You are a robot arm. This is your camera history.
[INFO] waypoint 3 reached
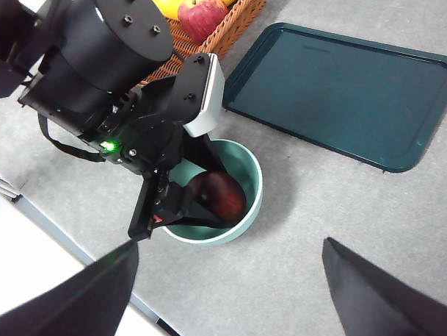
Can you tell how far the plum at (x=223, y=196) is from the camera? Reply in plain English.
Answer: The range from the camera to the plum at (x=223, y=196) is 12.9 inches.
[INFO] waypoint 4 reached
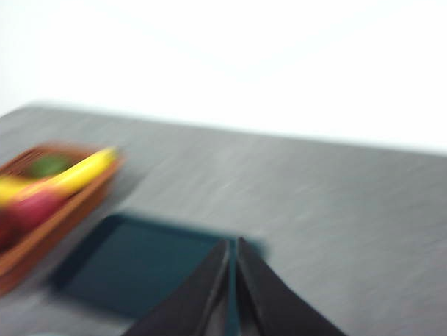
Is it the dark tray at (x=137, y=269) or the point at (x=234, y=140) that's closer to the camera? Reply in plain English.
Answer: Between the dark tray at (x=137, y=269) and the point at (x=234, y=140), the lens is nearest to the dark tray at (x=137, y=269).
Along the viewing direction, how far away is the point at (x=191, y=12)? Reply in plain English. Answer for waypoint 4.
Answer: Seen from the camera, the point at (x=191, y=12) lies at a depth of 27.1 inches.
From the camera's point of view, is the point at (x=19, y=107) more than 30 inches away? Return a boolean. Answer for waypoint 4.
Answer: true
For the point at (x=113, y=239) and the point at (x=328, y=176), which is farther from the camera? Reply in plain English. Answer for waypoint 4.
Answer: Out of the point at (x=113, y=239) and the point at (x=328, y=176), the one further from the camera is the point at (x=328, y=176).
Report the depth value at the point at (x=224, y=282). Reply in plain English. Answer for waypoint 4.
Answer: The photo places the point at (x=224, y=282) at a depth of 3.9 inches.
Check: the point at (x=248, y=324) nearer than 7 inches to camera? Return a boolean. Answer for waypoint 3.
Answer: false
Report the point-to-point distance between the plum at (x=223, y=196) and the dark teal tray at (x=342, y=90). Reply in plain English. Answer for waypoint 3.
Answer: In the real scene, the plum at (x=223, y=196) and the dark teal tray at (x=342, y=90) are separated by 8.2 inches, point to point.
